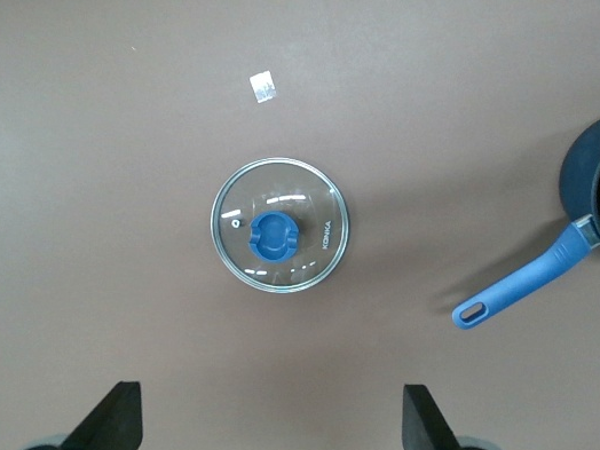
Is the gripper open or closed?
Open

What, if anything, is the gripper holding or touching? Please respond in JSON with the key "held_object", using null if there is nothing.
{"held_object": null}

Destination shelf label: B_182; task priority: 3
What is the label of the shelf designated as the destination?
B_182

What is the Euclidean distance between the point at <88, 70> and the lid at <279, 239>? A rough figure will do.
0.31 m

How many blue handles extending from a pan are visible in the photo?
One handle

How far into the scene is the pot at <585, 174>, counting from the camera? A rough figure will do.
0.45 m

Work out how far the lid at <279, 239> is from the camera's viewpoint. A rough figure will do.
0.51 m

